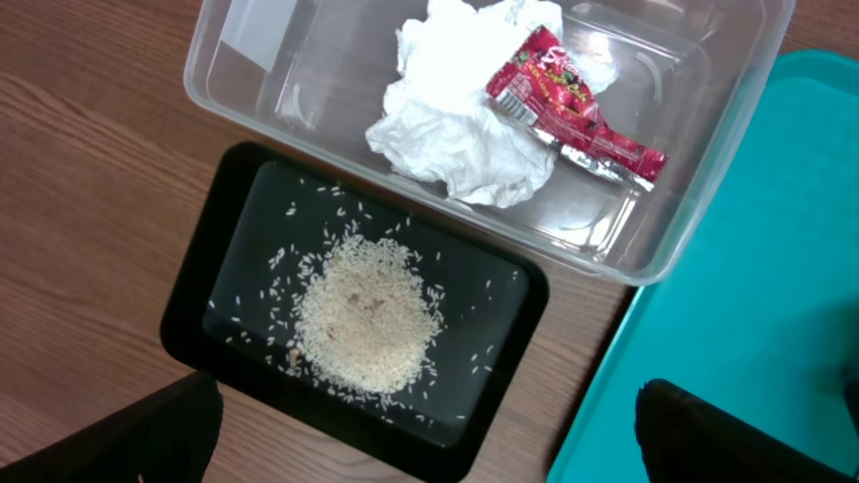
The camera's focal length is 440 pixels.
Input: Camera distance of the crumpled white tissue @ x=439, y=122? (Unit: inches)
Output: 13.1 in
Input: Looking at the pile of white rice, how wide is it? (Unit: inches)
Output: 4.5 in
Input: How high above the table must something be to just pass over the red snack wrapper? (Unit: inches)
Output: 2.0 in
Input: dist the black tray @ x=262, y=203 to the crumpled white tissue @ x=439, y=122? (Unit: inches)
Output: 6.6 in
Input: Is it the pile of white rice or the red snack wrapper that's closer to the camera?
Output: the red snack wrapper
